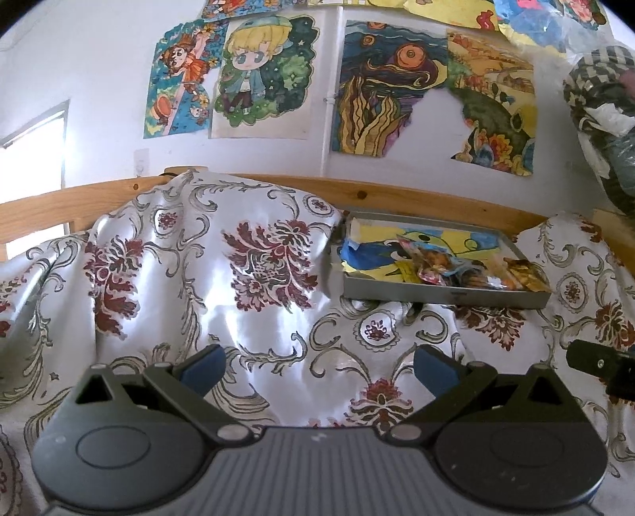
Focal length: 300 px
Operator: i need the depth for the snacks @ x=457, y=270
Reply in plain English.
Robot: The snacks @ x=457, y=270 is at a depth of 16.2 in.
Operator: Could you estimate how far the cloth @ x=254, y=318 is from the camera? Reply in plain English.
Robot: The camera is separated from the cloth @ x=254, y=318 by 13.8 in.
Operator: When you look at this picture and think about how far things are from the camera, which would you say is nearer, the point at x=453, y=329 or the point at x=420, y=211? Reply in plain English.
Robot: Of the point at x=453, y=329 and the point at x=420, y=211, the lower depth value goes to the point at x=453, y=329.
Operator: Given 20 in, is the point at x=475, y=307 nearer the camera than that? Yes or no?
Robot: yes
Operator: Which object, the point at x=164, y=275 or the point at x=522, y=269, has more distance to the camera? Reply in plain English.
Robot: Measured from the camera, the farther of the point at x=164, y=275 and the point at x=522, y=269 is the point at x=522, y=269.
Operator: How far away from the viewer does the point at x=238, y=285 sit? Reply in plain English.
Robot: From where the picture was taken, the point at x=238, y=285 is about 14.5 in away.
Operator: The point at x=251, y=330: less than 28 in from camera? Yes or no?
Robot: yes
